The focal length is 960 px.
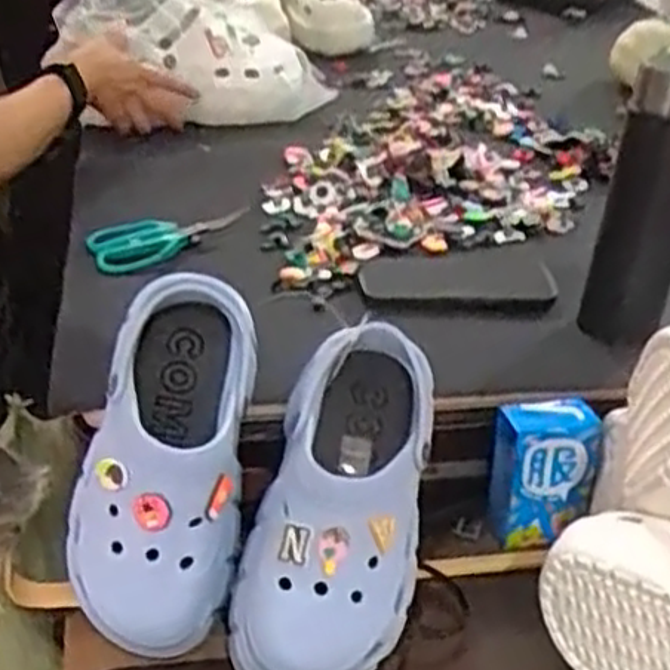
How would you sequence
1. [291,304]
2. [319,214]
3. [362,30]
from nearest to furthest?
[291,304]
[319,214]
[362,30]

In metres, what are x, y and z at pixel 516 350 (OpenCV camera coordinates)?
(0.142, 0.014, 0.779)

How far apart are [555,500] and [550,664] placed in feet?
0.48

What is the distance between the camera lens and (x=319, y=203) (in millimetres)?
1002

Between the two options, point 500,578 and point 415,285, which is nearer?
point 500,578

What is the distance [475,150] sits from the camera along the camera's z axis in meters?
1.13

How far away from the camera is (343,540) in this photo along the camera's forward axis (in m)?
0.56

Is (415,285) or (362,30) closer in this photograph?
(415,285)

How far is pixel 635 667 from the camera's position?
1.904 ft

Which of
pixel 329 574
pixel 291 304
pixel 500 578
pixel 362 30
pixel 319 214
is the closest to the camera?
pixel 329 574

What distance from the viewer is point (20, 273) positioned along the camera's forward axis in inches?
42.25

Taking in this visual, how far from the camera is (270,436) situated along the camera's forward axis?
709mm

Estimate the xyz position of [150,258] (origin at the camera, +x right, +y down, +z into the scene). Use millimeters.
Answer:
(-170, -68, 892)

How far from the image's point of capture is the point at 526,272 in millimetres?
892

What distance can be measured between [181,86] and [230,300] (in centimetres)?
59.8

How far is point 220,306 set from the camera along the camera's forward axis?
64.4cm

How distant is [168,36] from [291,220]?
456 mm

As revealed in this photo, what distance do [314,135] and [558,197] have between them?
32.1 cm

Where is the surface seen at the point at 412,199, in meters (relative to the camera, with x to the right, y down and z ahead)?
(0.076, -0.132, 1.001)

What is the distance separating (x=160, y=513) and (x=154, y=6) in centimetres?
85.5

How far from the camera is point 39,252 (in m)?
1.07

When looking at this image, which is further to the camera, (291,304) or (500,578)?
(291,304)

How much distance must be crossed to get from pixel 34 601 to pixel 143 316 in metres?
0.22
